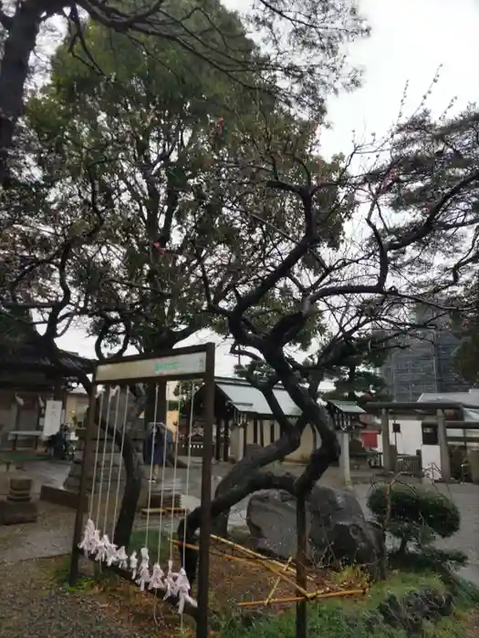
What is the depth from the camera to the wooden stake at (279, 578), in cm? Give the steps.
Edges: (274, 560), (267, 606)
True span parallel to the image plane ≈ 34.7 cm
Span in the image = sqrt((274 - 267)^2 + (606 - 560)^2) = 47 px
Focal length ≈ 480 px
Depth = focal length * true span / span in the image = 480 * 34.7 / 47 = 354.4 cm
